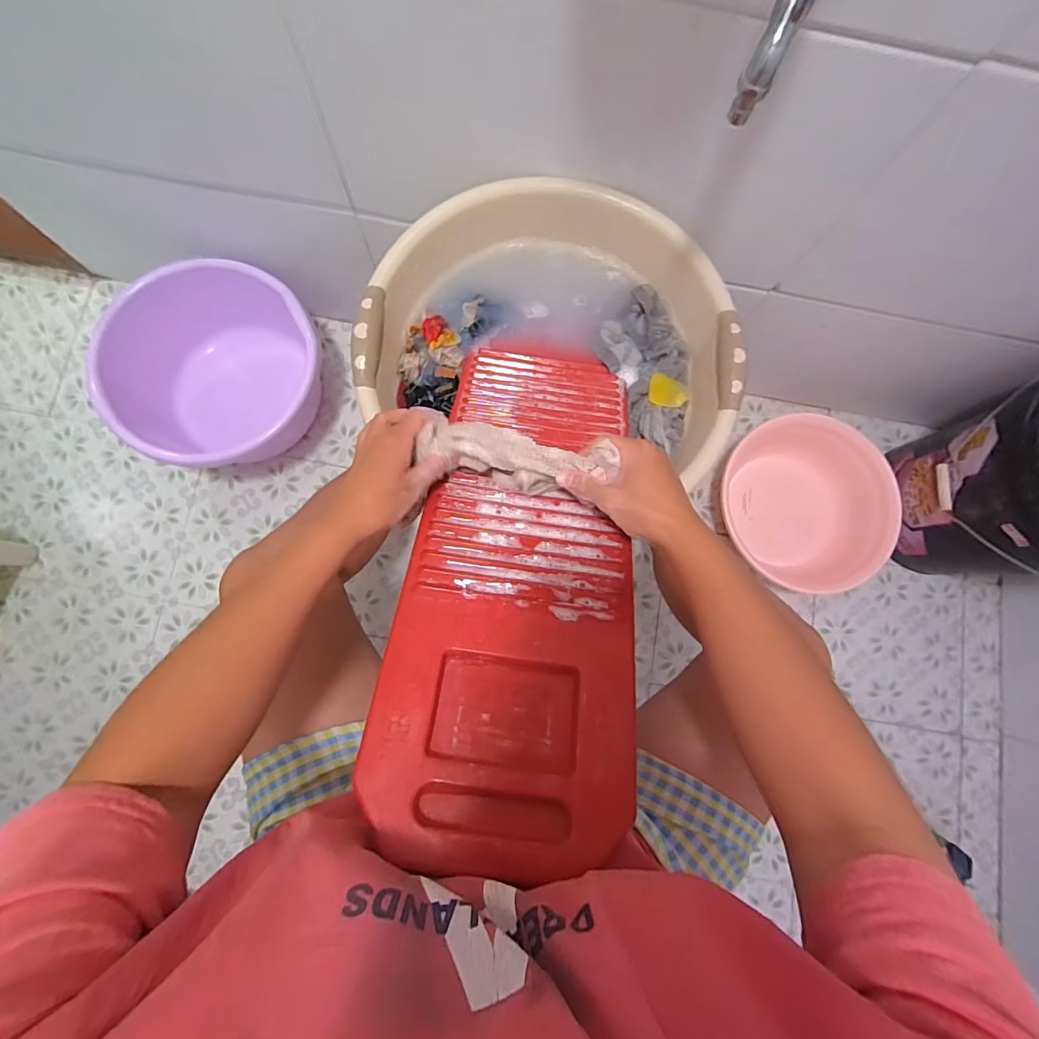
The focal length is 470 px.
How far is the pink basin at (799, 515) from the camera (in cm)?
92.4
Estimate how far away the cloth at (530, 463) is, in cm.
42.9
